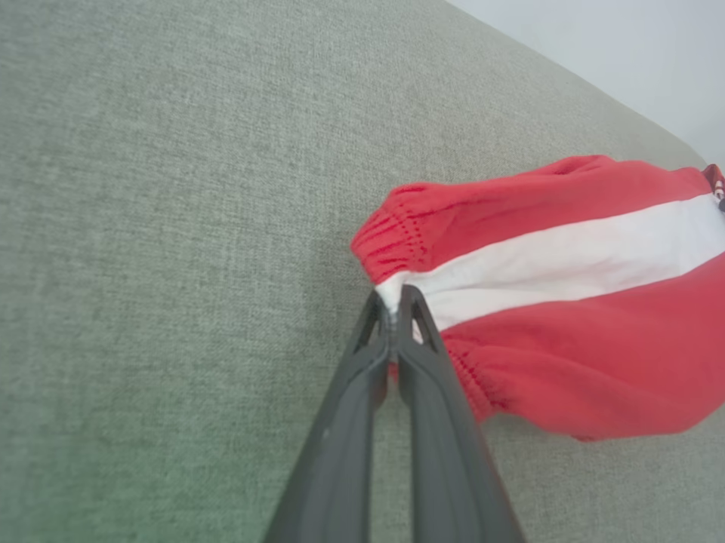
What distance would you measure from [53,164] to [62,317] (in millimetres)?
47

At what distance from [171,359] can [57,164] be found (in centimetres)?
6.7

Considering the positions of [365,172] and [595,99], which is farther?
[595,99]

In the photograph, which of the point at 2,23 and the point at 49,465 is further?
the point at 2,23

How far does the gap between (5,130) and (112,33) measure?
5.5 cm

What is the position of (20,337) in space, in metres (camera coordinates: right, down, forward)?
(-0.084, 0.016, 0.092)

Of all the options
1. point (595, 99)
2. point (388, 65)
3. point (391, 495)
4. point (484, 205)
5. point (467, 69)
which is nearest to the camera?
point (391, 495)

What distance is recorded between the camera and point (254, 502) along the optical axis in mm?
99

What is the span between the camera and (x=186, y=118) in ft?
0.438

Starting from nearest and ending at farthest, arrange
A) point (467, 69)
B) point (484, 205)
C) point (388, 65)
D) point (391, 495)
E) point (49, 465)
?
point (49, 465) < point (391, 495) < point (484, 205) < point (388, 65) < point (467, 69)

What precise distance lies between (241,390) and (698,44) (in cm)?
79.7

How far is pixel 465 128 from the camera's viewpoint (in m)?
0.207

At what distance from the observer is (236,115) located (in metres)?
0.143

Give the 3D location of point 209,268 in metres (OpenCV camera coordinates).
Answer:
(-0.047, -0.001, 0.116)

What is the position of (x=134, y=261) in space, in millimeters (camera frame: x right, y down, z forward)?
(-65, -3, 108)

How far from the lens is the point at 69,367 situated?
0.306ft

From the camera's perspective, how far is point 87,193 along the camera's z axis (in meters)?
0.110

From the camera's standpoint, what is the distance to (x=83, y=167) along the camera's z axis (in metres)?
0.113

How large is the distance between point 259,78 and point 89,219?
0.089m

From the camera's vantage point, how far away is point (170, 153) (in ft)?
0.411

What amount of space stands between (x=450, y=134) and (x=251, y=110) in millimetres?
104

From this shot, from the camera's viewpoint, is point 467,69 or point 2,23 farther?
point 467,69

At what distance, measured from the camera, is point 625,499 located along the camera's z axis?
15.5 cm
